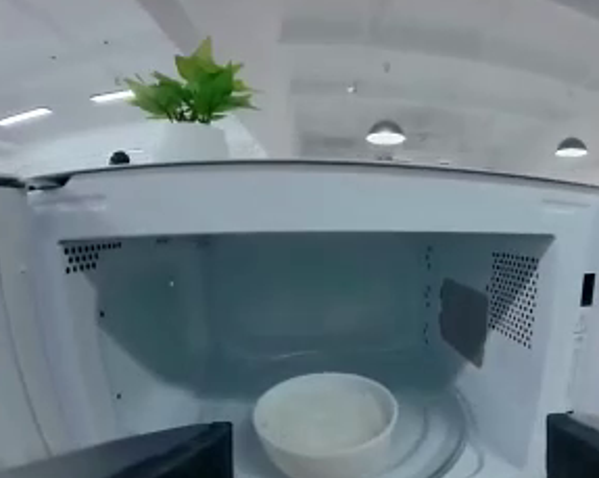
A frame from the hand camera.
Input: Who's closer to the camera, pixel x=328, y=213 or pixel x=387, y=395?
Output: pixel x=328, y=213
Input: Between pixel x=370, y=28 and pixel x=581, y=330, which is at greater depth?
Output: pixel x=370, y=28
Input: What is the range offset of pixel x=312, y=109 behind pixel x=270, y=36 (m)? Leave out the unit.
Output: 2.11
Input: How far from the camera would you say pixel x=291, y=32 is (m)? Leave out the unit.
Output: 3.84
Input: What's the straight distance from pixel x=270, y=36 over to pixel x=370, y=28 (m)? Leave out the unit.
Output: 1.27
Input: Using depth, how far is pixel x=312, y=109 from pixel x=328, y=213 (m)? Leave out the unit.
Output: 5.77
